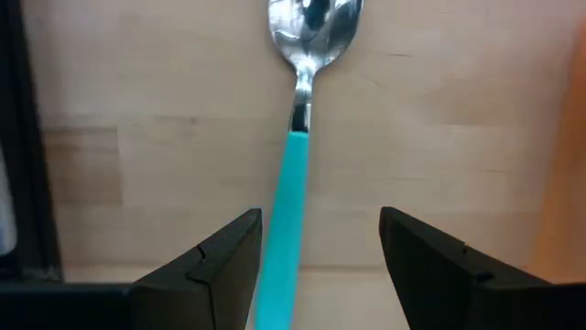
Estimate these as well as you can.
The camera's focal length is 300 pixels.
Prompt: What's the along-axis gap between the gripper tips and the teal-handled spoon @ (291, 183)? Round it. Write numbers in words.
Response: four centimetres

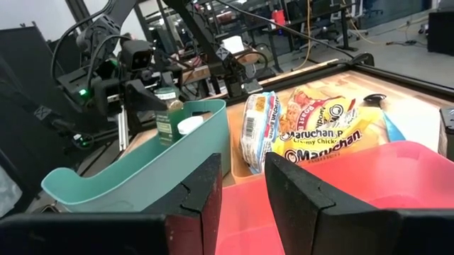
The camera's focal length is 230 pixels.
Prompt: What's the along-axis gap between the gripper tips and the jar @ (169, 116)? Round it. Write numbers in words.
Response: thirty-one centimetres

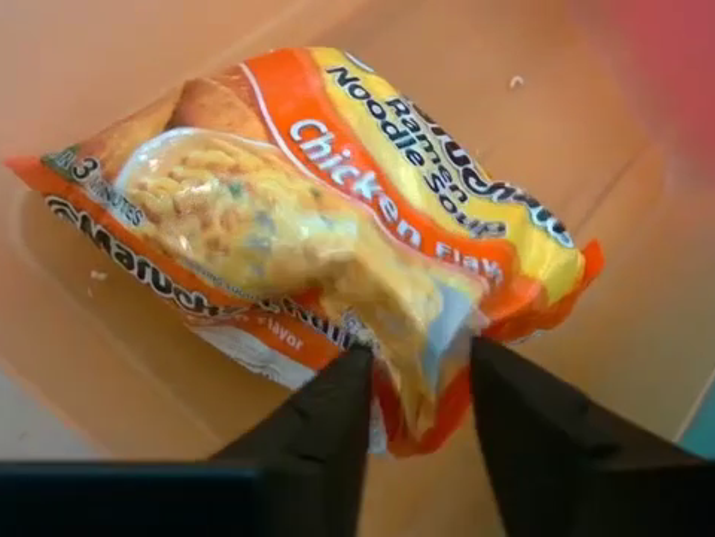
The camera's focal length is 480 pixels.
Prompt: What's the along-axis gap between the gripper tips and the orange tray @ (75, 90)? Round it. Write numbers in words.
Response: six centimetres

